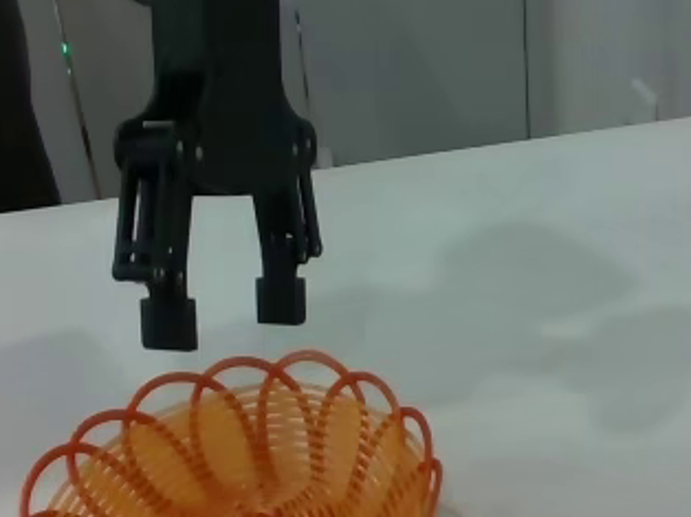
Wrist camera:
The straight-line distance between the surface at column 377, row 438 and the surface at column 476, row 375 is 116 millimeters.
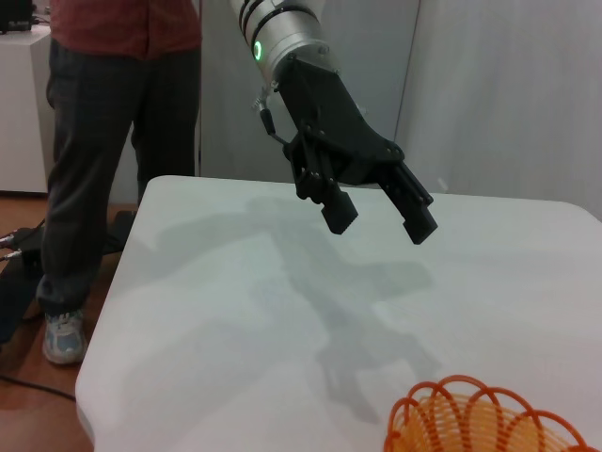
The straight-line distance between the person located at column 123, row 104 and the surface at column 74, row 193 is 232 millimeters.
